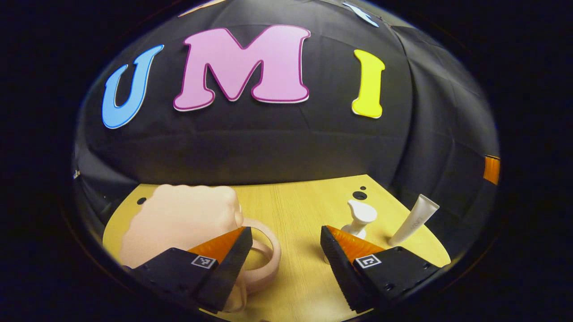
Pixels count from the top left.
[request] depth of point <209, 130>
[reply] 13.8 in.
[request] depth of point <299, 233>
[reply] 12.9 in.
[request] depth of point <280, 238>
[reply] 12.4 in.
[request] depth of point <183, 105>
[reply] 11.1 in.
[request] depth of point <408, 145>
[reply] 20.8 in.
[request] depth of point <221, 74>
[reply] 10.6 in.
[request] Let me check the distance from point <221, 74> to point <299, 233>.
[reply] 19.9 in.
